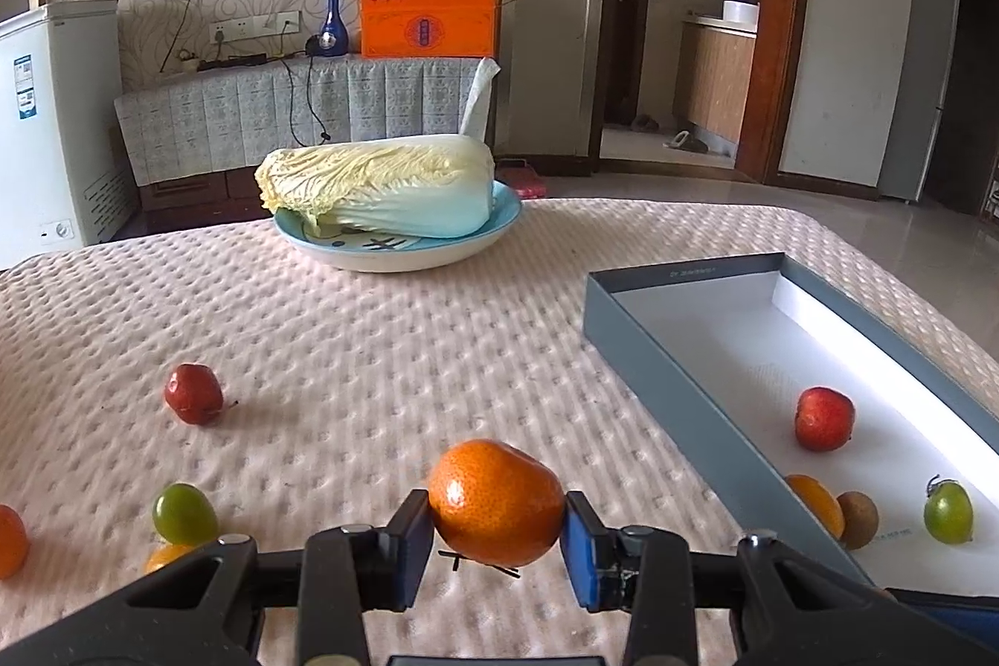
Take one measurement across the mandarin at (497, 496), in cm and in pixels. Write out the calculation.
Physical size ≈ 3.1 cm
Edges: (477, 562), (512, 447)
Apparent size = √((512 - 477)² + (562 - 447)²) = 120 px
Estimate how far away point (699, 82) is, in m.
2.940
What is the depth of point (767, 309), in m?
0.382
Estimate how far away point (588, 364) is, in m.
0.322
